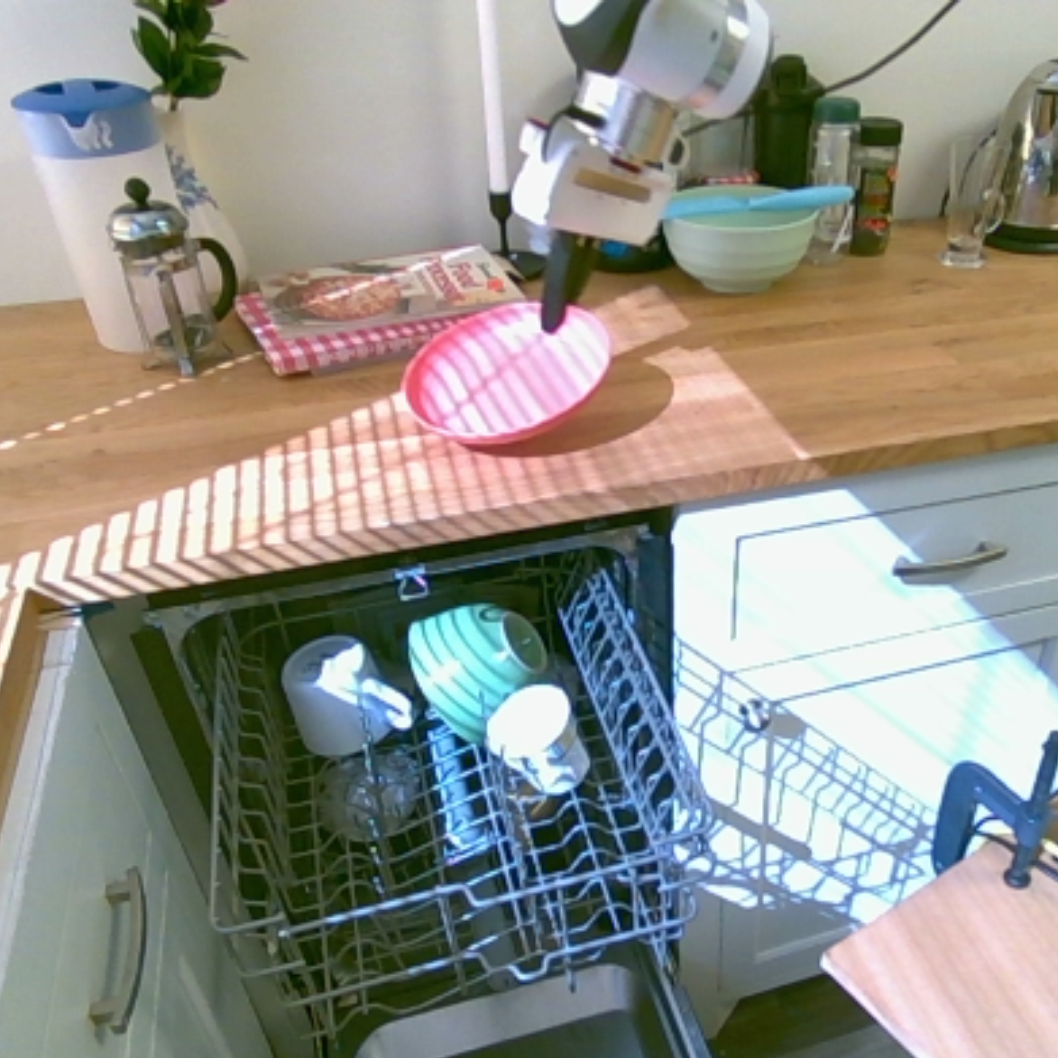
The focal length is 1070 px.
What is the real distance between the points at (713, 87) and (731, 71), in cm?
1.9
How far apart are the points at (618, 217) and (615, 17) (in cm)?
23.7
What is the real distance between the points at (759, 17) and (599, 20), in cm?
14.0
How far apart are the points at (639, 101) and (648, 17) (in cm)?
13.5
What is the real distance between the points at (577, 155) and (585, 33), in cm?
12.1
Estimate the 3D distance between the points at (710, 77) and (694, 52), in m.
0.026
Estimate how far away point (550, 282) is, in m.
1.003
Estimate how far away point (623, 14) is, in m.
0.762
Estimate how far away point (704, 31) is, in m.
0.804
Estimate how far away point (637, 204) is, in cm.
101.2
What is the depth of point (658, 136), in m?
0.935
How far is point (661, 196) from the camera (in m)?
1.035
